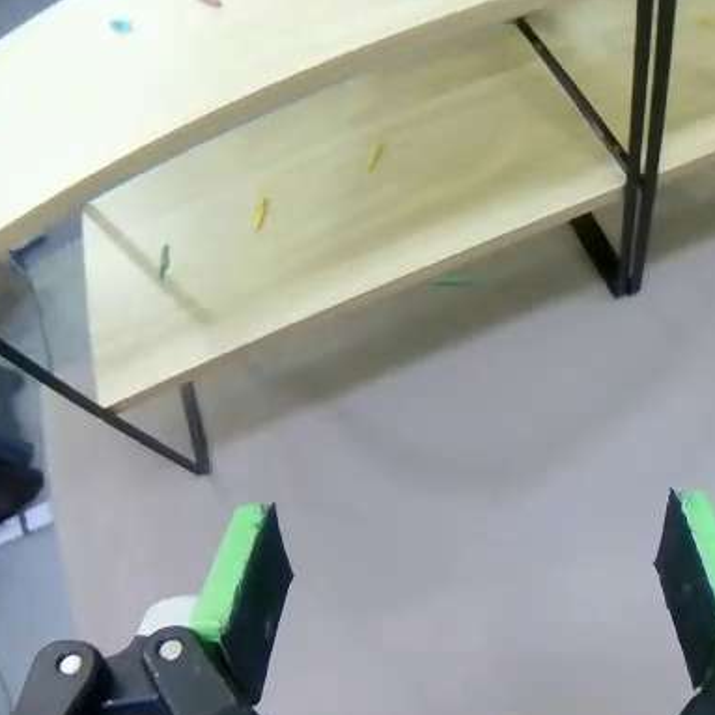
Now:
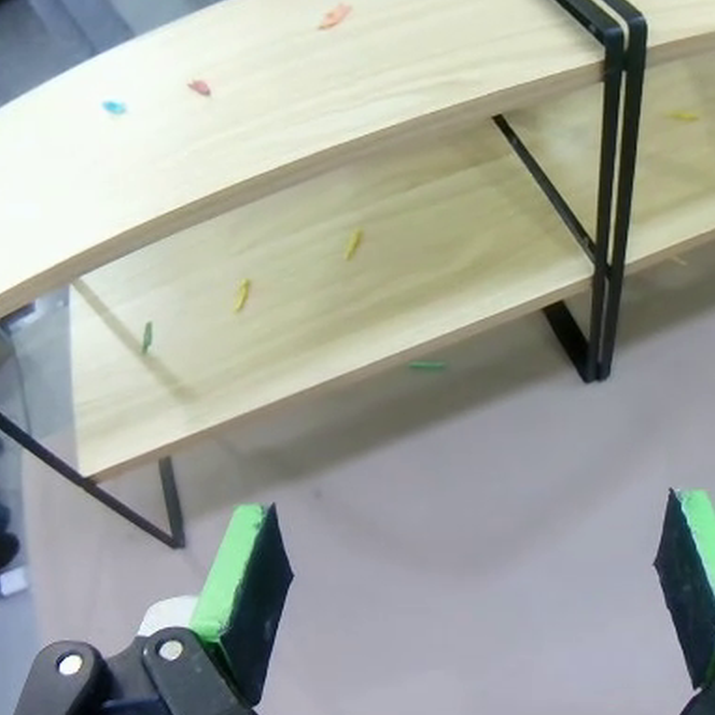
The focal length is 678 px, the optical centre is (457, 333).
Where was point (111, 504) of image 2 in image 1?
[132, 434]
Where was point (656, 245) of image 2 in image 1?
[688, 155]
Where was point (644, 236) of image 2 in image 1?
[677, 145]
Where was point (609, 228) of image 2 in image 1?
[642, 136]
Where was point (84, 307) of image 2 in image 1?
[99, 234]
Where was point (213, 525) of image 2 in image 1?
[237, 453]
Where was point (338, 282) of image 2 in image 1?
[360, 196]
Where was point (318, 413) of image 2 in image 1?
[341, 332]
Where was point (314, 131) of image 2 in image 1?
[331, 37]
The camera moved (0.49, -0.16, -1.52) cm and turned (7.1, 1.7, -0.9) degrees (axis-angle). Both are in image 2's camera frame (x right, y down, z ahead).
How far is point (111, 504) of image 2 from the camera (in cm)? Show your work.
Same point in image 1: (132, 434)
Lens distortion: too large to triangulate
Depth ≈ 46.2 cm
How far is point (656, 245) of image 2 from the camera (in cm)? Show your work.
Same point in image 1: (688, 155)
Lens distortion: too large to triangulate
Depth ≈ 47.5 cm
